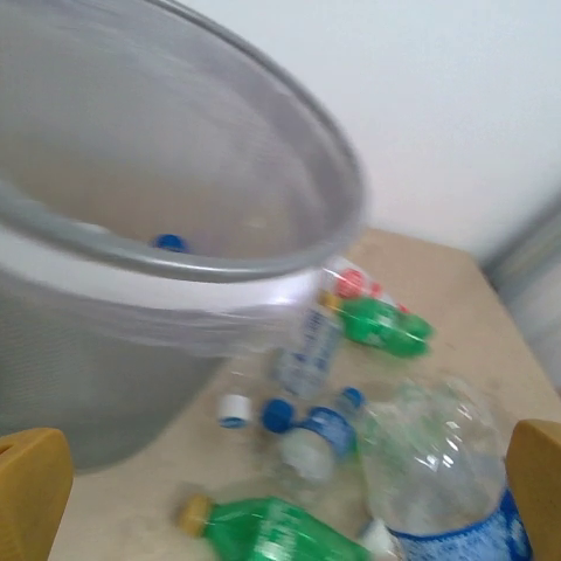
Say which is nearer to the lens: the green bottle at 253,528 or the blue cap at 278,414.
the green bottle
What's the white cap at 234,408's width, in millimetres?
31 mm
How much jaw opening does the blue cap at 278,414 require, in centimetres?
3.0 cm
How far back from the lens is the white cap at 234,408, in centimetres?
41.4 cm
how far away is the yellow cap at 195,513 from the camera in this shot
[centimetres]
35.5 cm
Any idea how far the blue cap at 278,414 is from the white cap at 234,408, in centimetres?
4.9 cm
